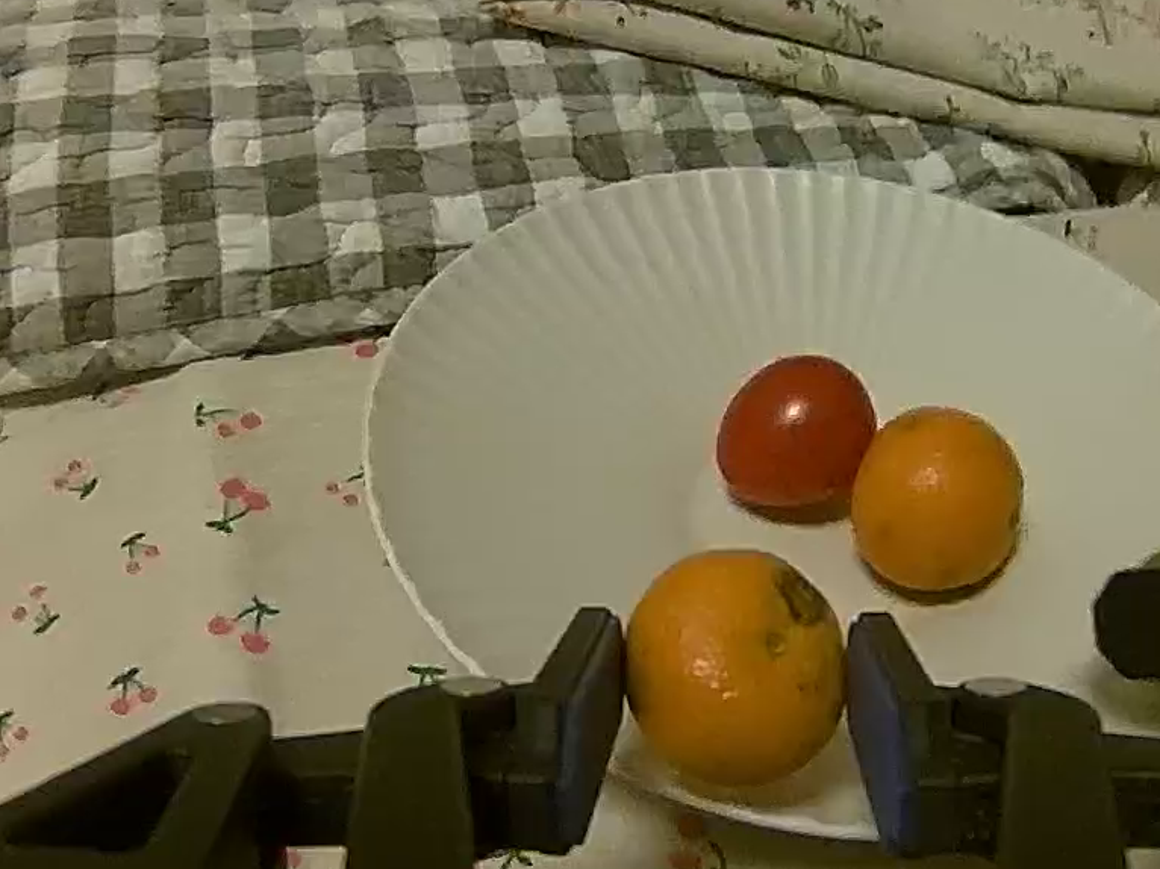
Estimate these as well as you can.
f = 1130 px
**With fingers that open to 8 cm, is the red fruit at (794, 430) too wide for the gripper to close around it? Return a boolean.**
False

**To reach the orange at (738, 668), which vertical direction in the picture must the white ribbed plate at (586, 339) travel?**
Down.

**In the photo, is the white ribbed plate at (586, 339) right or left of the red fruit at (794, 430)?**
Left.

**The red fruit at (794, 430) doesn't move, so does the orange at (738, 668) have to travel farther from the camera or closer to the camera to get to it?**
Farther.

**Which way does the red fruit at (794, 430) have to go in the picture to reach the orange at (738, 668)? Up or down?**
Down.

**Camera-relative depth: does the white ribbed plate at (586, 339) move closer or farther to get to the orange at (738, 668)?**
Closer.

